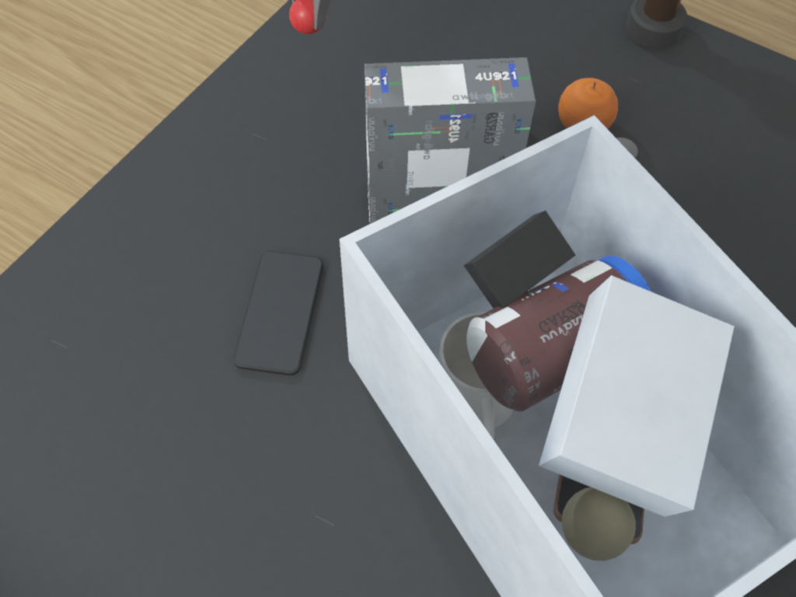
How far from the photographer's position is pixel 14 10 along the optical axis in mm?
2023

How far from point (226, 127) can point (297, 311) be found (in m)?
0.28

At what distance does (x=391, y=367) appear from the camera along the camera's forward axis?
75.6cm

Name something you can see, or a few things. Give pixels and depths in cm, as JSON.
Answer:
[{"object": "ball", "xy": [598, 525], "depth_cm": 66.8}]

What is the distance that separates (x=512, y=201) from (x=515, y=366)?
0.18 meters

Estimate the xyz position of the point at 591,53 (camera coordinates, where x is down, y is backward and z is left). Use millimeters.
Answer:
(-315, -1130, -249)

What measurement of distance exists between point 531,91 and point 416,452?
0.35m

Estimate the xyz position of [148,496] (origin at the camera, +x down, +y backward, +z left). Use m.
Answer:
(0.186, -0.828, 0.234)

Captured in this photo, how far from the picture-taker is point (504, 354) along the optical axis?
0.71 m

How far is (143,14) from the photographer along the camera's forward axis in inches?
79.63

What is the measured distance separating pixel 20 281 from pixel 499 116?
0.54 m

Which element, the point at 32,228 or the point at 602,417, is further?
the point at 32,228

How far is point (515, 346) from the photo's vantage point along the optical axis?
706 millimetres

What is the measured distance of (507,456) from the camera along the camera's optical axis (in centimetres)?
84.9

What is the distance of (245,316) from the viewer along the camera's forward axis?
0.92 m

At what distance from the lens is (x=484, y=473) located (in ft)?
2.14

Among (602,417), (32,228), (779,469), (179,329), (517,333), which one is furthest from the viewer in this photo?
(32,228)

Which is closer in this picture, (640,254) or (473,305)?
(640,254)
